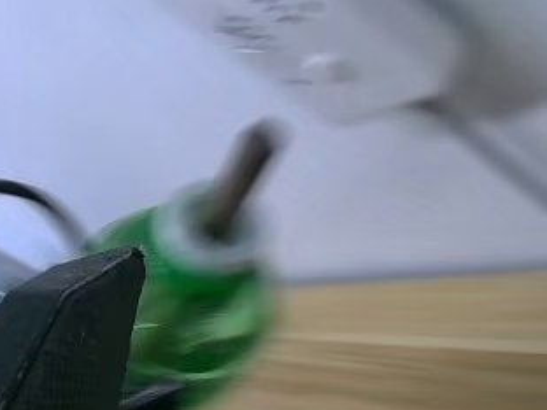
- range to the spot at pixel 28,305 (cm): 7.7
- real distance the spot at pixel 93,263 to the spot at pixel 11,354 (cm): 2.4
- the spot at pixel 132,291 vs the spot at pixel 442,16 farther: spot at pixel 442,16
